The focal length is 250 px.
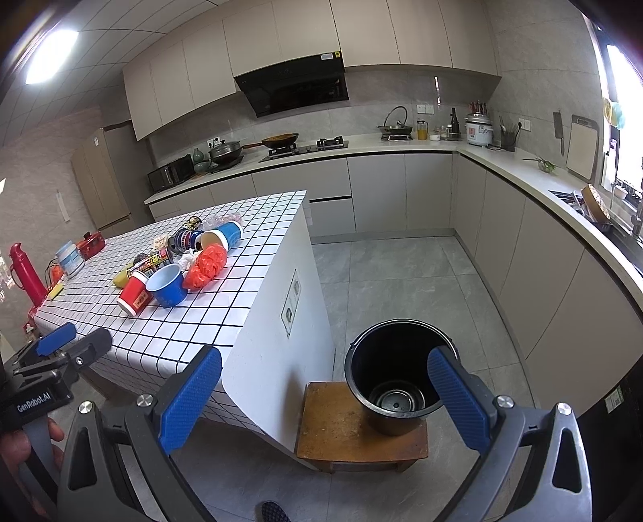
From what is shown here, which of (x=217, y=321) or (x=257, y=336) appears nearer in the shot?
(x=217, y=321)

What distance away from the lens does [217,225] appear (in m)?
0.584

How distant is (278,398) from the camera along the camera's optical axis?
1.639 feet

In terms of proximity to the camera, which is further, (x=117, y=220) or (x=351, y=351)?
(x=117, y=220)

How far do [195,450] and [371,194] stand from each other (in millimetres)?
2093

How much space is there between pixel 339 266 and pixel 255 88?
68.45 inches

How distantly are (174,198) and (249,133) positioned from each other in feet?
3.277

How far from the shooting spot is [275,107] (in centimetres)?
187.3

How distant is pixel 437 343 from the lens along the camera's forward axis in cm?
51.2

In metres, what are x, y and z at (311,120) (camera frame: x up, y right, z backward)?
(1.482, -0.119, -2.013)

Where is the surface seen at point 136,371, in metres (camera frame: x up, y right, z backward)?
(-0.168, -0.333, -0.324)

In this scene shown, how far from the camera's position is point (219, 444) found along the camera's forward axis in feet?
3.072

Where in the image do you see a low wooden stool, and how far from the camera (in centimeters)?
(342, 434), 57.9 centimeters

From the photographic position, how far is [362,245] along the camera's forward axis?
2121 mm

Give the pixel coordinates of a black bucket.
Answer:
(398, 371)

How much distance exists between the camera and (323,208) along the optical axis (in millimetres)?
2009

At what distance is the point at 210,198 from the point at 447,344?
7.219ft

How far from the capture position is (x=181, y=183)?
2135mm

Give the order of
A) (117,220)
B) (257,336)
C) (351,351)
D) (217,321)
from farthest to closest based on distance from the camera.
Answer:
(117,220) → (351,351) → (257,336) → (217,321)
